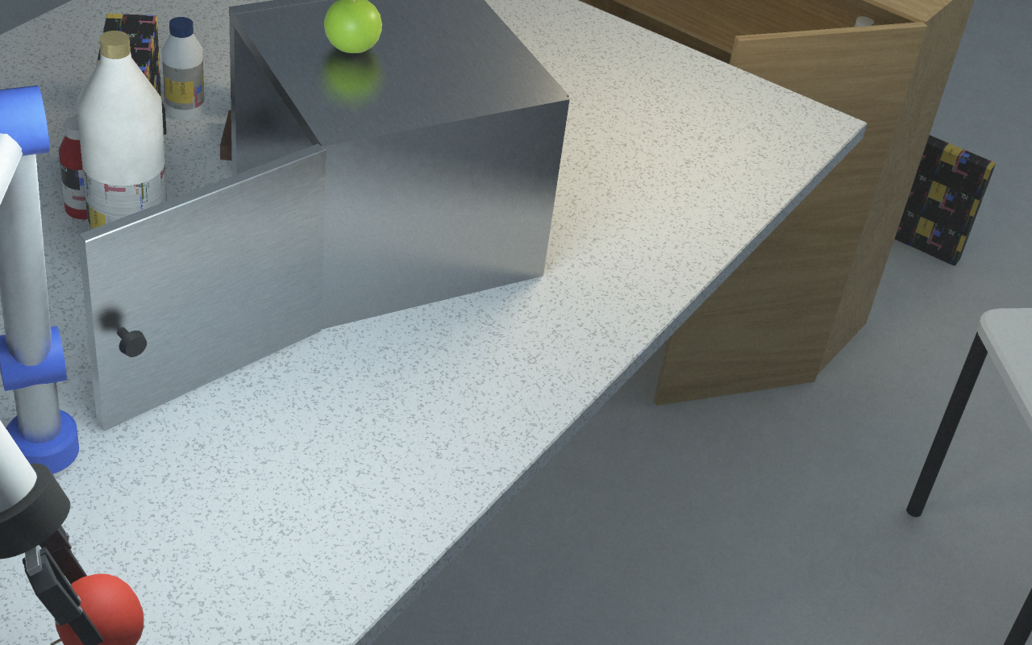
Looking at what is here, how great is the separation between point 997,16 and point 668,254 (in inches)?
105.00

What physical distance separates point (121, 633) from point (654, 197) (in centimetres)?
100.1

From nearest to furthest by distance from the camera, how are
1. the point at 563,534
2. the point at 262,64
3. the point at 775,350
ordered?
the point at 262,64
the point at 563,534
the point at 775,350

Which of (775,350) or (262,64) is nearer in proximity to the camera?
(262,64)

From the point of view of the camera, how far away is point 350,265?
5.627ft

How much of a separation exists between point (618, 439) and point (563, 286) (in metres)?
1.021

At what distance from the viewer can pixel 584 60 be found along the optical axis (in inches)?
88.86

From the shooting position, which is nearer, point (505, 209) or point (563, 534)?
point (505, 209)

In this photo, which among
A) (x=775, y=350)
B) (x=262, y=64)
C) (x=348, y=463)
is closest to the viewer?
(x=348, y=463)

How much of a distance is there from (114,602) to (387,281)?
596mm

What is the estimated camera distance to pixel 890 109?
2.592m

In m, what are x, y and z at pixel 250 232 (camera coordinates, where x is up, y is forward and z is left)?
(0.092, 1.581, 0.271)

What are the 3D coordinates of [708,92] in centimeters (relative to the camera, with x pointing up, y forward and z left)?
(33.1, 222.7, -27.7)

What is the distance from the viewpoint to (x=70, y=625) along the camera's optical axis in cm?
122.8

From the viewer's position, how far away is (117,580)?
1282 millimetres

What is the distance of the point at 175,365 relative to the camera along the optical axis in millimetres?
1618

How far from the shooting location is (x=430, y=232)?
5.707 ft

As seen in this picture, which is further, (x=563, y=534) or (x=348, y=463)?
(x=563, y=534)

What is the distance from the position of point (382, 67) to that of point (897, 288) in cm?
183.3

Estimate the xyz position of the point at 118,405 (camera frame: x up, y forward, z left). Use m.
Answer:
(-0.086, 1.594, 0.409)

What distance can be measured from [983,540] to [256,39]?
166.3 centimetres

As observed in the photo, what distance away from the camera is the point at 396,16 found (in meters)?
1.803

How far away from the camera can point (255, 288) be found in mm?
1635
